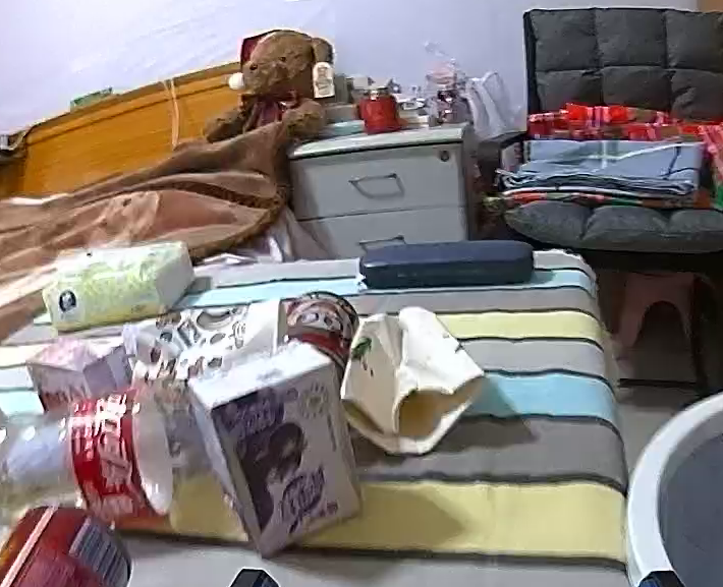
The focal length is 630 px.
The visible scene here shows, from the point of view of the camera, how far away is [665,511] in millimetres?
214

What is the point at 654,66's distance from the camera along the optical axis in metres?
1.10

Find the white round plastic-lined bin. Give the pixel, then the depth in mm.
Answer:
[668,463], 231 mm

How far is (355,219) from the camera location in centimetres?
133.6

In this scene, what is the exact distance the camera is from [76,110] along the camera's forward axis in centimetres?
186.5

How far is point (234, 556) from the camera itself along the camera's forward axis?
232 mm

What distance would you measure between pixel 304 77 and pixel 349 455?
1327mm

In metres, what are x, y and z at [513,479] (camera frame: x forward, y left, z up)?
(0.251, -0.064, -0.078)

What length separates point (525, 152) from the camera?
119.9 cm

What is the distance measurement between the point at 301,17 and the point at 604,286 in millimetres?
1122

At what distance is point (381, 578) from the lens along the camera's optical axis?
0.683ft

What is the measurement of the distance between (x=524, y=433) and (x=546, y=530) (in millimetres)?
71

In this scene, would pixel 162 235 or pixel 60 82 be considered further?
pixel 60 82

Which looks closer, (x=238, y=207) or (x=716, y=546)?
(x=716, y=546)

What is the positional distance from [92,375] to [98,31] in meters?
1.93

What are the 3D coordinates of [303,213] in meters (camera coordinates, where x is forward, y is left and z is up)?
(1.354, 0.126, 0.176)

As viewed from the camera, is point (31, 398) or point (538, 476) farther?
point (31, 398)

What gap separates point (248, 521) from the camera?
0.728ft
